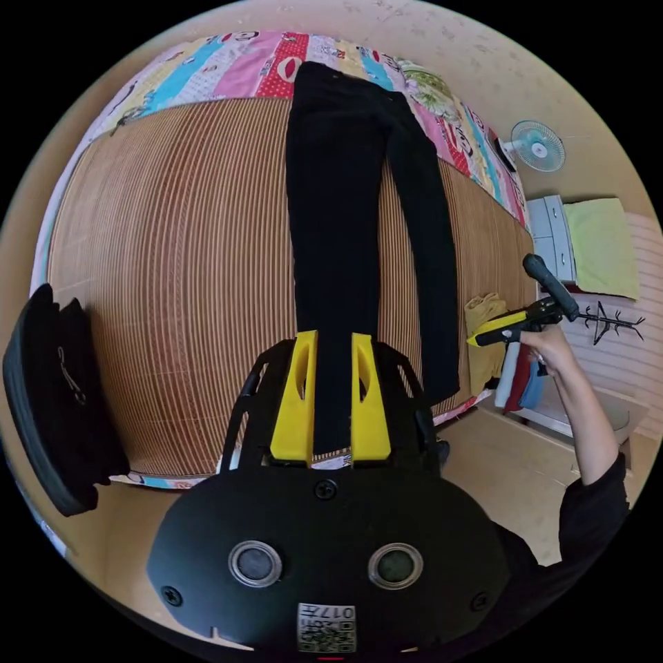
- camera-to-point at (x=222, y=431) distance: 334 millimetres
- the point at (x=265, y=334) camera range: 350 millimetres
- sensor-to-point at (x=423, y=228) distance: 438 millimetres
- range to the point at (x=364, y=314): 406 millimetres
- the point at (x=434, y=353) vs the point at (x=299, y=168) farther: The point at (x=434, y=353)
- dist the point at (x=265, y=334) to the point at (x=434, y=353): 433 millimetres
